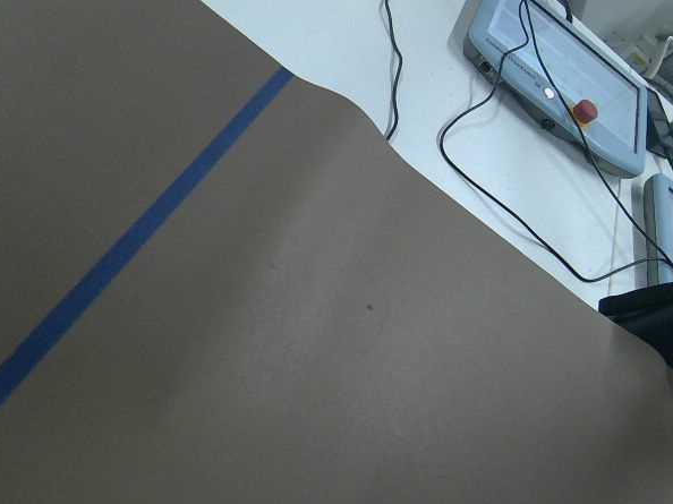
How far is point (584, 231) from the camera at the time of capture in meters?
0.616

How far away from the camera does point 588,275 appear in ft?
1.913

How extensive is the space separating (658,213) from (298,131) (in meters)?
0.547

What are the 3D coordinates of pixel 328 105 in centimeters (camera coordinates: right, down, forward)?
(-0.6, -9.6, 34.8)

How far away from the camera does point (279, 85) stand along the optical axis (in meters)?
0.337

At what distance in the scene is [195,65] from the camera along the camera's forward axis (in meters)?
0.312

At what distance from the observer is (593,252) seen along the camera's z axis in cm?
60.7

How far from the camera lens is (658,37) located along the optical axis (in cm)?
180.1

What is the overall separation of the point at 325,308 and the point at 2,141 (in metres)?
0.172

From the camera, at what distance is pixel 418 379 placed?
0.290 m

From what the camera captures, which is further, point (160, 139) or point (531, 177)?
point (531, 177)

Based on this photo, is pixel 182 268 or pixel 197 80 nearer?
pixel 182 268

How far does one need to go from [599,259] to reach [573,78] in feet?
0.878

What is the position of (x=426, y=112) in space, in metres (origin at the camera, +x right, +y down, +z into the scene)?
(0.098, -0.152, 0.574)

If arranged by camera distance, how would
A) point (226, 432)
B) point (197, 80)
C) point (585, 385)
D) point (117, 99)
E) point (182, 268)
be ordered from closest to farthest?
point (226, 432) → point (182, 268) → point (117, 99) → point (197, 80) → point (585, 385)

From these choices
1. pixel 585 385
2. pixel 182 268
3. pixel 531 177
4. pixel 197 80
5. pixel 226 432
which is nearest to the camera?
pixel 226 432

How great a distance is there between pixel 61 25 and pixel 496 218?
1.391 feet

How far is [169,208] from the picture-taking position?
0.866 ft

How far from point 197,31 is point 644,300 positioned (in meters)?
0.387

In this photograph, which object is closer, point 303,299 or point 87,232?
point 87,232

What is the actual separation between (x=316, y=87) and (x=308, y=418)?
21.4 centimetres

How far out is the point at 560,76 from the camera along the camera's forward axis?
0.697 metres

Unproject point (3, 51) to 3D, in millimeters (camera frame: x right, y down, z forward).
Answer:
(-163, -99, 259)
